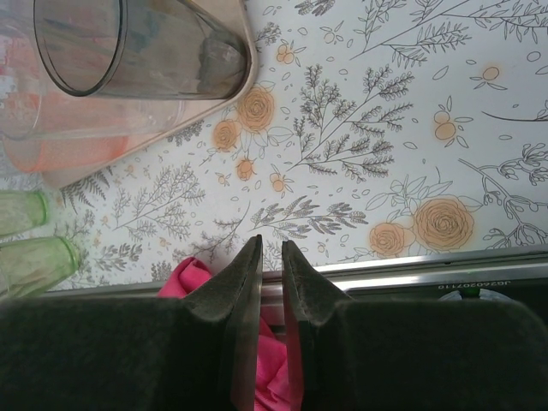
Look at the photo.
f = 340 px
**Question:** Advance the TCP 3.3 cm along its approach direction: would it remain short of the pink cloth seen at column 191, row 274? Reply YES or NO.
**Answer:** YES.

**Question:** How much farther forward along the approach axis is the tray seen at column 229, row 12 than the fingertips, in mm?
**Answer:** 236

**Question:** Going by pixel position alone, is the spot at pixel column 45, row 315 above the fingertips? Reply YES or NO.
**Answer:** NO.

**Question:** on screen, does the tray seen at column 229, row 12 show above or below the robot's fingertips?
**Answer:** Above.

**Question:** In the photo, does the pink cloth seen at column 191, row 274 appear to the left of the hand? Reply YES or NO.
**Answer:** YES.

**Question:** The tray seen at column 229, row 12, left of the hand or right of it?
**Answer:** left

